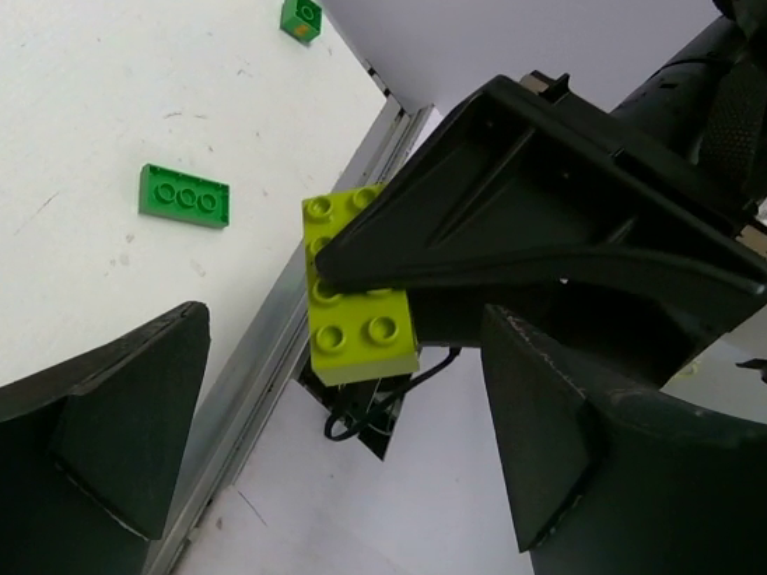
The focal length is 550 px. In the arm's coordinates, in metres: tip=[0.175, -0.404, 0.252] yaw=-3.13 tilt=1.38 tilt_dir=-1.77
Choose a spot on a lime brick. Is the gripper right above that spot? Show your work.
Lime brick: at (361, 332)
Going straight down, the gripper lands at: (39, 399)
Error right in the picture: about 0.018 m
Error up in the picture: about 0.001 m
Picture right, in the arm's axes = (cos(yaw), sin(yaw)) = (cos(-3.13), sin(-3.13)) = (-1.000, -0.012)
Picture up, in the arm's axes = (-sin(yaw), cos(yaw)) = (0.012, -1.000)
Move = error right * picture right + error up * picture up = 0.018 * (-1.000, -0.012) + 0.001 * (0.012, -1.000) = (-0.018, -0.001) m
Goal = tip + move = (0.175, -0.404) + (-0.018, -0.001) = (0.157, -0.405) m
Length of the move = sqrt((-0.018)^2 + (-0.001)^2) = 0.018 m
Lined up (within 0.02 m)? 0.018 < 0.02, so yes
